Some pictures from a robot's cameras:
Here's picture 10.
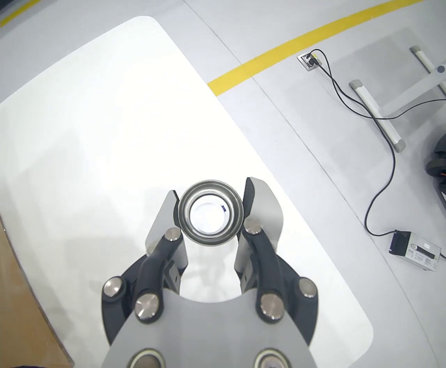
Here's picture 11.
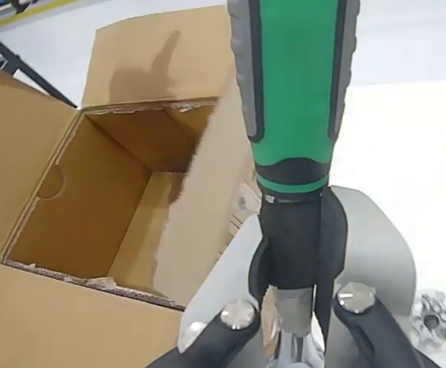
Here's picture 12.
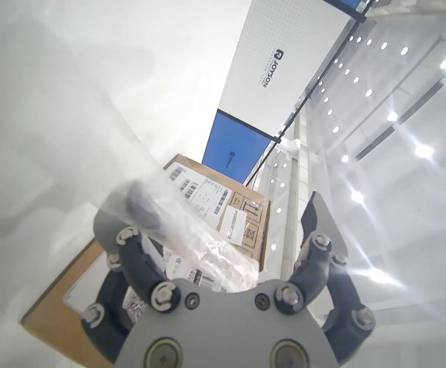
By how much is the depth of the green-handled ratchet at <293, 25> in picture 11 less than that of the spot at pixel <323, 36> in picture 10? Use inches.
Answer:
36.1 inches.
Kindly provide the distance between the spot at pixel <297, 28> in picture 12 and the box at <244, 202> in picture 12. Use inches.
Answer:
~84.5 inches.
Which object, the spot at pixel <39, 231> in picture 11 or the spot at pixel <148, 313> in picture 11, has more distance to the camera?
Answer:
The spot at pixel <39, 231> in picture 11.
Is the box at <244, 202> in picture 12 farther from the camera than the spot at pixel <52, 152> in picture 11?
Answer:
No.
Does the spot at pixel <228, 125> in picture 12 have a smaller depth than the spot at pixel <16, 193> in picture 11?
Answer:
No.
